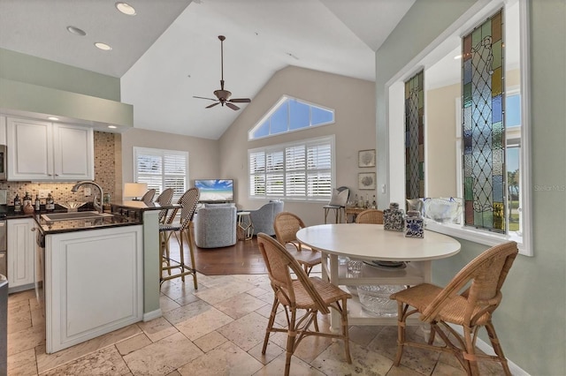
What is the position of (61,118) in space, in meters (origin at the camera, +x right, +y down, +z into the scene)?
(-2.65, -0.83, 2.99)

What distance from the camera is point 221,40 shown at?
5082 millimetres

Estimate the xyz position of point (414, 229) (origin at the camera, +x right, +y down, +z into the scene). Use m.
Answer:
(1.05, 0.33, 1.99)

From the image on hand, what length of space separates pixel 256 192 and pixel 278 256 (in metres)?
6.47

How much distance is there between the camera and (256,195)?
7895 millimetres

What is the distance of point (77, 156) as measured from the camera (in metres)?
3.30

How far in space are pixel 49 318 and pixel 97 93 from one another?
2.74 meters

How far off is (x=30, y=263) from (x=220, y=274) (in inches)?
88.0

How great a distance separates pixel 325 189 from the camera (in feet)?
20.1

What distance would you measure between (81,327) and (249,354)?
1.35 meters

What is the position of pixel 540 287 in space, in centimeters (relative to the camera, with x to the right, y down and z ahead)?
(149, 58, 145)

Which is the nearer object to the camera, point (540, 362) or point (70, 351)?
point (540, 362)

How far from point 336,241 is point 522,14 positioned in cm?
180

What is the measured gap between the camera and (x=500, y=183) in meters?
1.78

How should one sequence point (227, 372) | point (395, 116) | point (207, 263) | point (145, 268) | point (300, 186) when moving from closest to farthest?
1. point (227, 372)
2. point (145, 268)
3. point (395, 116)
4. point (207, 263)
5. point (300, 186)

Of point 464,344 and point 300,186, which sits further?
point 300,186

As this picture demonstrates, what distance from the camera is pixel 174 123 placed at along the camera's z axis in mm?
7500

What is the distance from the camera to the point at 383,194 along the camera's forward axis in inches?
129

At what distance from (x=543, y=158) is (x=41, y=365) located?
3440mm

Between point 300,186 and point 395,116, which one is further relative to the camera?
point 300,186

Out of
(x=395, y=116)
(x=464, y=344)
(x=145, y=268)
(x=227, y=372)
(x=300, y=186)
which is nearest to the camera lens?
(x=464, y=344)

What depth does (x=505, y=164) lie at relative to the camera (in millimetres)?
1756

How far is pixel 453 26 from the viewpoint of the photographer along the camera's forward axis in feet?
6.70
